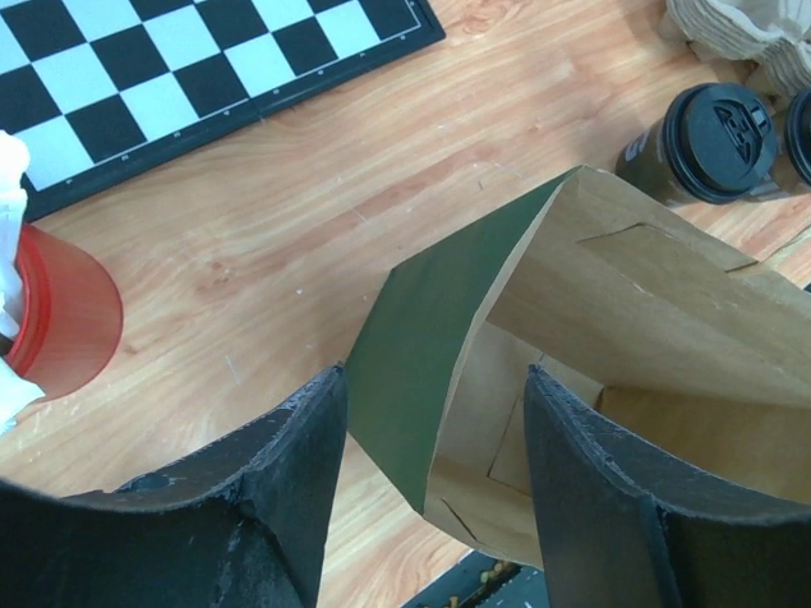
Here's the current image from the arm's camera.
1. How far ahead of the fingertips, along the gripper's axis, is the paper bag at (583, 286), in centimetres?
9.1
